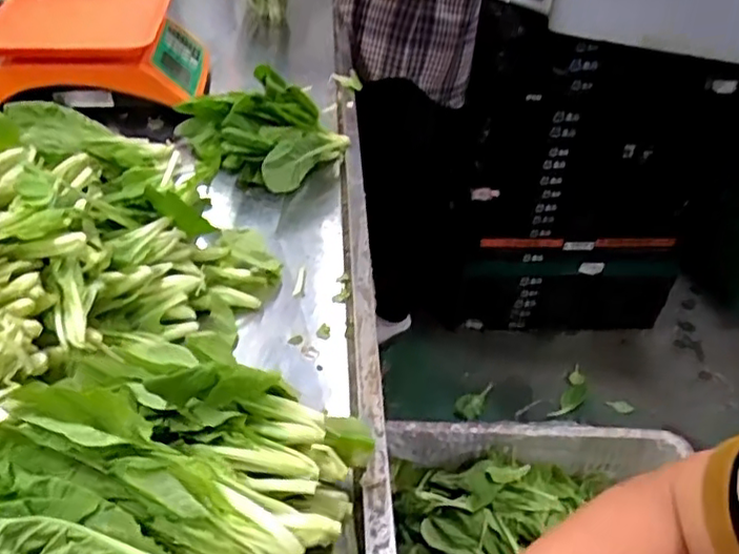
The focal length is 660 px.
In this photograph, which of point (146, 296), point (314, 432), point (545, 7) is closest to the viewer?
point (314, 432)

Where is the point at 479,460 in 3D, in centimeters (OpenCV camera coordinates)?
(19.5, 32.5, 117.0)

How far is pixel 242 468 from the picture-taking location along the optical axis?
1.358ft

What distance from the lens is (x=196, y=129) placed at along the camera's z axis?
851 millimetres

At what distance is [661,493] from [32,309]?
1.429 feet

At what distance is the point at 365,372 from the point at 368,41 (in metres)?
0.812

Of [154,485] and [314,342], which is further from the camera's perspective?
[314,342]

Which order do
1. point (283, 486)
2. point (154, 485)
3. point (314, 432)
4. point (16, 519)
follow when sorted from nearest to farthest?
point (16, 519)
point (154, 485)
point (283, 486)
point (314, 432)

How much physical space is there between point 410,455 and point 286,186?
0.583m

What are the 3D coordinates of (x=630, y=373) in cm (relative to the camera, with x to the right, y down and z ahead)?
(64.5, 24.0, 164.4)

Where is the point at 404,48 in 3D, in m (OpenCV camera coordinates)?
(0.061, -0.402, 1.161)

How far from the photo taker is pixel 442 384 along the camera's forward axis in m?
1.591

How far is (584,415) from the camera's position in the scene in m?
1.524

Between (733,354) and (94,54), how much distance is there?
5.359 feet

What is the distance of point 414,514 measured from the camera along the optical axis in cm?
107.2

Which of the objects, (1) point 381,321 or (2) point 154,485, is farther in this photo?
(1) point 381,321

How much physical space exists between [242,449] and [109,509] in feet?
0.306

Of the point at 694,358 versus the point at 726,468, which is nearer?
the point at 726,468

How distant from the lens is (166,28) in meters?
0.985

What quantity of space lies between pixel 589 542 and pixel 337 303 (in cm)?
36.6

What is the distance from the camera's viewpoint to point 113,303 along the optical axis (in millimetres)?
570

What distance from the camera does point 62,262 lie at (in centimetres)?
53.2

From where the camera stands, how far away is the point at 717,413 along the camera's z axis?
5.207 feet
